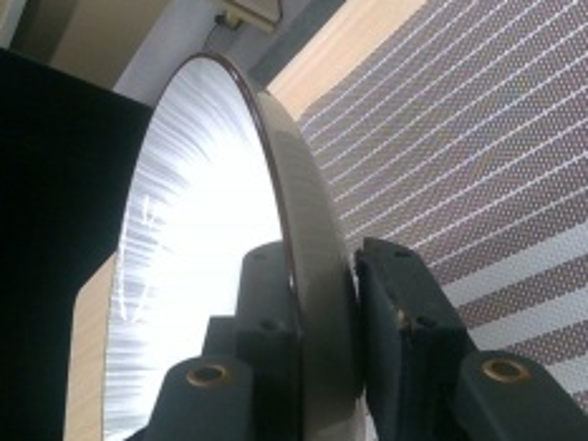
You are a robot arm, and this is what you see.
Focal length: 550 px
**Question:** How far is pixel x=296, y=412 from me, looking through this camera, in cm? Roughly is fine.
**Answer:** Roughly 8 cm.

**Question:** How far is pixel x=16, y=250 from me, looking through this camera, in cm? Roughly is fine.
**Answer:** Roughly 143 cm.

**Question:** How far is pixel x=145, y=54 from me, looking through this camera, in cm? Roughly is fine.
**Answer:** Roughly 216 cm.

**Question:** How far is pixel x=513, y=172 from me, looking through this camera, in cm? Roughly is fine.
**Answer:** Roughly 23 cm.

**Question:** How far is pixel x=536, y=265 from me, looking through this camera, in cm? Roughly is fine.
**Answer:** Roughly 22 cm.

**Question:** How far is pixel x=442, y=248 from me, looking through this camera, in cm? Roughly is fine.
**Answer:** Roughly 25 cm.

